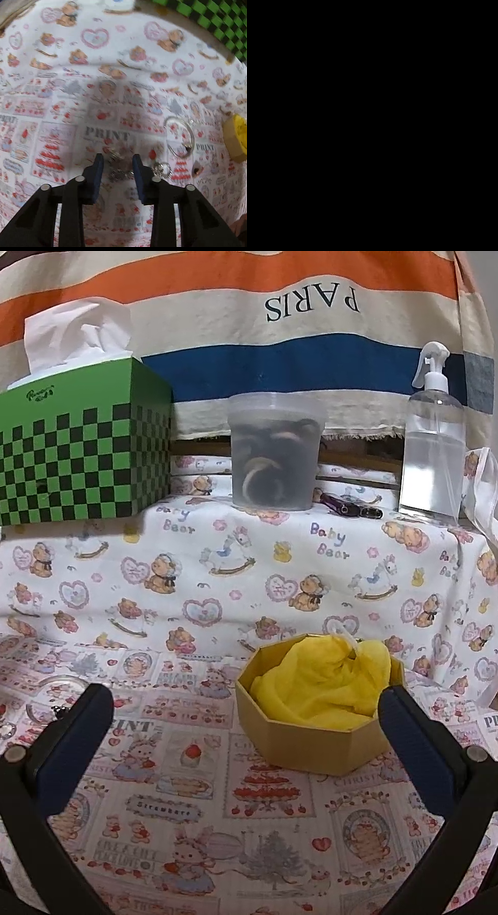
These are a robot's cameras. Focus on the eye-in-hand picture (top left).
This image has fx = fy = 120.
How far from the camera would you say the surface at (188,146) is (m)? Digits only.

0.163

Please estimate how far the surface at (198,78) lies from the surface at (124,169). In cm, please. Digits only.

18.6

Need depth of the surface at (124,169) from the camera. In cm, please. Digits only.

12.6

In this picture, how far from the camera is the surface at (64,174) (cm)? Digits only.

10.8

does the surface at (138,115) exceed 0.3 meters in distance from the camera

no

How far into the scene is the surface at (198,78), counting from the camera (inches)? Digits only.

6.4

